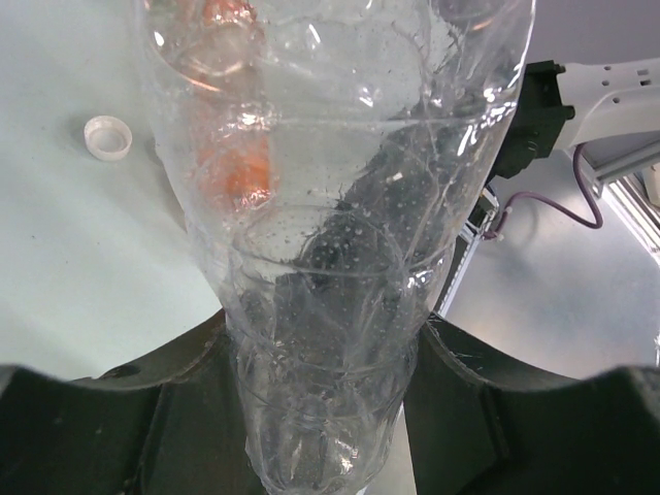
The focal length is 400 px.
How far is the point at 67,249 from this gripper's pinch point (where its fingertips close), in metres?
0.219

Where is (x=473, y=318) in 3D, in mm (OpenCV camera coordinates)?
(154, 74, 441)

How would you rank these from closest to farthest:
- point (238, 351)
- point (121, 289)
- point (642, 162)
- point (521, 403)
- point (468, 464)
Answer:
1. point (521, 403)
2. point (468, 464)
3. point (238, 351)
4. point (121, 289)
5. point (642, 162)

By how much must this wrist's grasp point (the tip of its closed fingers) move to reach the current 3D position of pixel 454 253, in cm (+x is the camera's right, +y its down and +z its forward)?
(13.8, -1.5, 30.3)

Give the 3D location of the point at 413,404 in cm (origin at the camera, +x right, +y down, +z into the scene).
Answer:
(2.3, 4.5, 11.7)

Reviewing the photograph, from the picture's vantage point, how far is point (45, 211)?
0.894ft

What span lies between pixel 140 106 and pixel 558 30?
0.595 metres

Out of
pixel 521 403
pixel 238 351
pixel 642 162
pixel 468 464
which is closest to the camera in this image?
pixel 521 403

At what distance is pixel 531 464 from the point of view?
5.4 cm

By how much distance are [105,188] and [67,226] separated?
3.9 cm

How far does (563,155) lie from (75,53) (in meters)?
0.664

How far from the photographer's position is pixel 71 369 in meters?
0.255

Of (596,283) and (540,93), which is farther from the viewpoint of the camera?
(596,283)

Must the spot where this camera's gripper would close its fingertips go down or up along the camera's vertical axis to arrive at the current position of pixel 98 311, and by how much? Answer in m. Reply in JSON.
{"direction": "down", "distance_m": 0.024}

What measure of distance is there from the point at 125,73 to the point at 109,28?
0.043 metres

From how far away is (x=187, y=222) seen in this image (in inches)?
12.37

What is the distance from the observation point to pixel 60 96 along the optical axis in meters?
0.298

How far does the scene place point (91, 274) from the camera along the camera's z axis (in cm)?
27.5

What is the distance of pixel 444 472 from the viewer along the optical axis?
8.5 cm

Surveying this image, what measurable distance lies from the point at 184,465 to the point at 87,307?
24.1cm

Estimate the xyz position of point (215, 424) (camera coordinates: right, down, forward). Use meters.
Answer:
(-0.026, 0.039, 0.089)

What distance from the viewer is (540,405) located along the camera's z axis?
0.046 meters

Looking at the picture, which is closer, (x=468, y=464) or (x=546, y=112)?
(x=468, y=464)

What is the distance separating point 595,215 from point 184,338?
71.1 cm

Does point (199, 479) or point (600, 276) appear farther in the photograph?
point (600, 276)

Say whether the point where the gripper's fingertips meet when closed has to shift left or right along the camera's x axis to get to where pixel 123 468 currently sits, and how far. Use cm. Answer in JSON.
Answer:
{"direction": "left", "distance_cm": 2.8}

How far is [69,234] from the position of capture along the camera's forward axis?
27.6 centimetres
